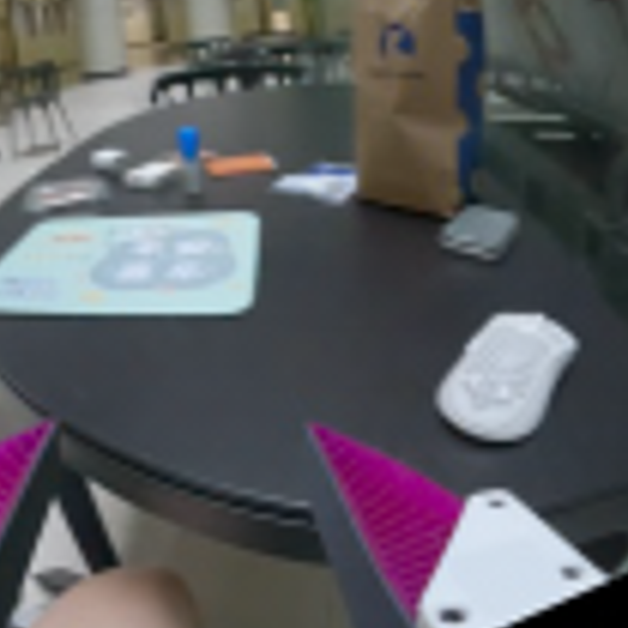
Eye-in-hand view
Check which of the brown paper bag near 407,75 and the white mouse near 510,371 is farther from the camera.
brown paper bag
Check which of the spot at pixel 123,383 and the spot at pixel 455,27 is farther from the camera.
spot at pixel 455,27
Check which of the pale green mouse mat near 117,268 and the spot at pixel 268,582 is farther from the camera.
spot at pixel 268,582
